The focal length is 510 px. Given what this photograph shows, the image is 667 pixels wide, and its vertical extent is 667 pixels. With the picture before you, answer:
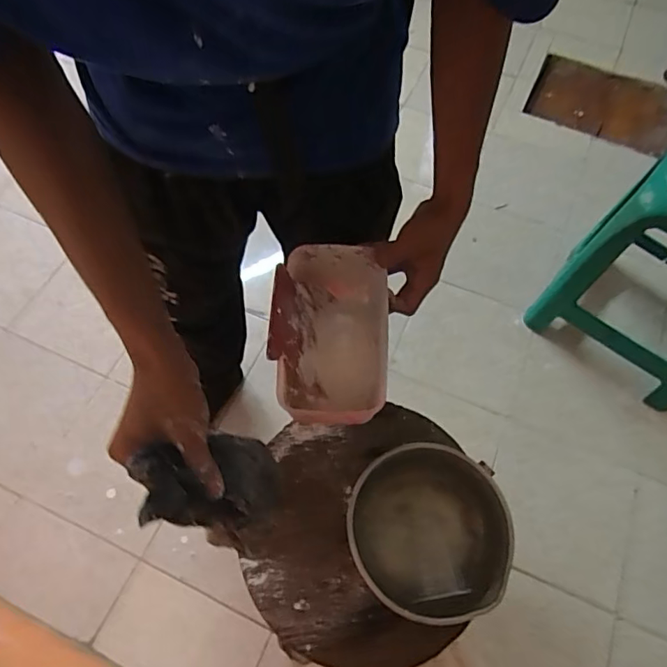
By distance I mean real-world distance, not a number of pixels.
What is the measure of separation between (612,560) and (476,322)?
1.938 feet

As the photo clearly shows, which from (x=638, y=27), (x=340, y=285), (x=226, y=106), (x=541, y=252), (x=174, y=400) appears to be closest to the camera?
(x=174, y=400)

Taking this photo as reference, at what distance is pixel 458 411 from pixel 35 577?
0.966m

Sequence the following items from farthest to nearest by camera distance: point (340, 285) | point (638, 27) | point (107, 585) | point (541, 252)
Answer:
point (638, 27) → point (541, 252) → point (107, 585) → point (340, 285)

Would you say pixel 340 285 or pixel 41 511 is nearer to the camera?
pixel 340 285

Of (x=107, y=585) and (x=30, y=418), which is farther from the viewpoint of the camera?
(x=30, y=418)

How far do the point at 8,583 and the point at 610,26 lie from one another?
2507mm

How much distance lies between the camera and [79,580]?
100.5 cm

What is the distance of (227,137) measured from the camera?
49.4 cm

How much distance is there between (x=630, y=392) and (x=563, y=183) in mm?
690

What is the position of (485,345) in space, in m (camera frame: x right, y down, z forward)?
(0.380, 0.030, 1.264)

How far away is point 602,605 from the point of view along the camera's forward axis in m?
1.012

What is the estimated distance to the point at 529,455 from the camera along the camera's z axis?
116.7cm

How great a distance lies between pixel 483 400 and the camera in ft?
4.033

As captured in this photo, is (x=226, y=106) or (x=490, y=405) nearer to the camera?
(x=226, y=106)

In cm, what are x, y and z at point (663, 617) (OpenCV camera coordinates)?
(64.3, 55.2, 98.9)

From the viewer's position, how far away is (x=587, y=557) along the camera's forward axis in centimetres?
106.0

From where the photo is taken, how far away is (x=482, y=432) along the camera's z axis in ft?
3.941

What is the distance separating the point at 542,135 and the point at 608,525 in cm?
121.0

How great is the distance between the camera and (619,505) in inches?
43.10

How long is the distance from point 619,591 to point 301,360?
36.22 inches

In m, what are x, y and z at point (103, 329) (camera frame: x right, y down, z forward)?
(-0.575, -0.010, 1.270)

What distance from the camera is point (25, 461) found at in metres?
1.125
